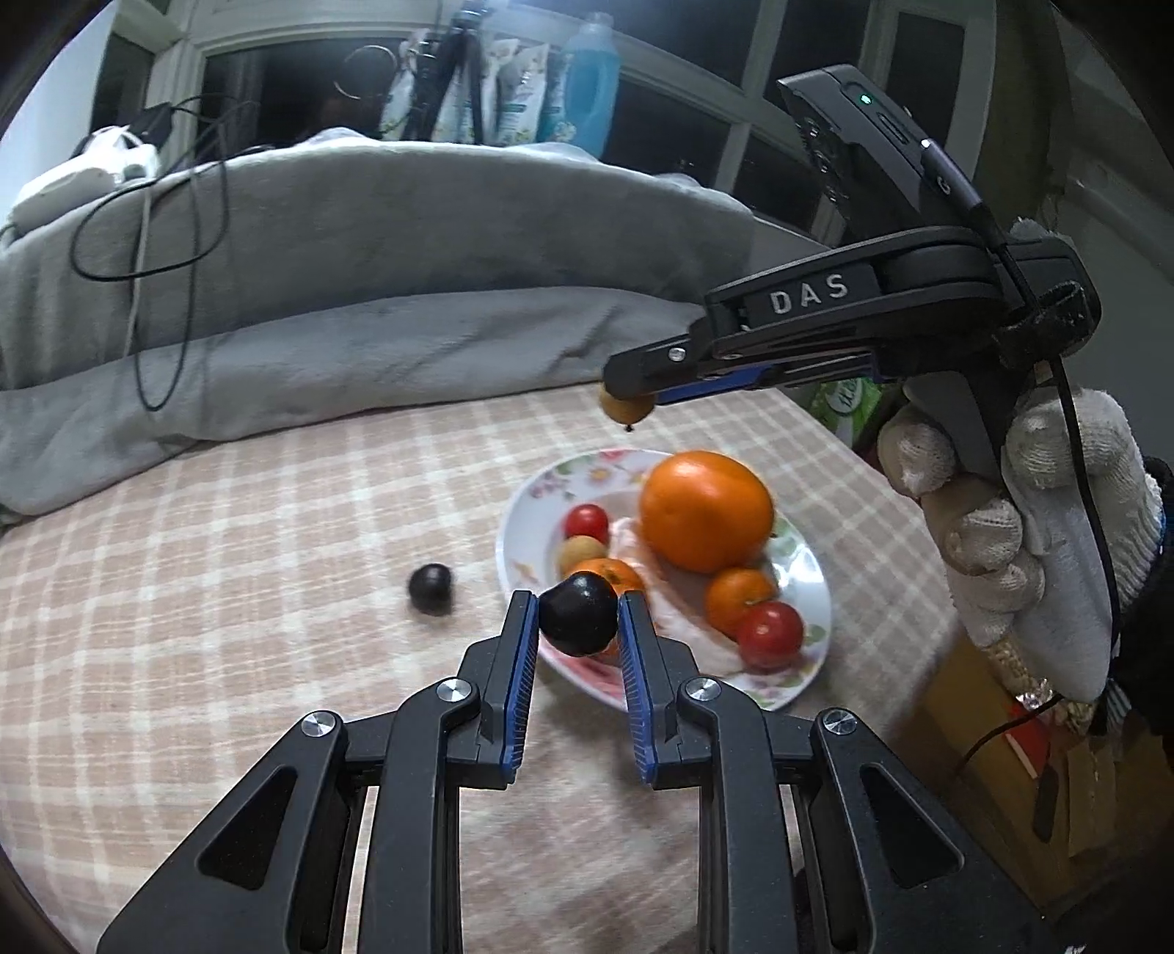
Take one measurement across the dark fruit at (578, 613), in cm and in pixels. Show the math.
Actual size ≈ 2.5 cm
Opposite edges: (578, 572), (578, 656)
Size in pixels = 656 - 572 = 84 px
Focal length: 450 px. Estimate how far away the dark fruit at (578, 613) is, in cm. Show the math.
Distance = focal length · actual size / size in pixels = 450 · 2.5 / 84 = 13.4 cm
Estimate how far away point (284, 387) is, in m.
0.26
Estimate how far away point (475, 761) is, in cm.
6.4
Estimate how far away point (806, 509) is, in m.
0.33
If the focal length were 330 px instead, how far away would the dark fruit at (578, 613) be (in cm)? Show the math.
Distance = focal length · actual size / size in pixels = 330 · 2.5 / 84 = 9.8 cm
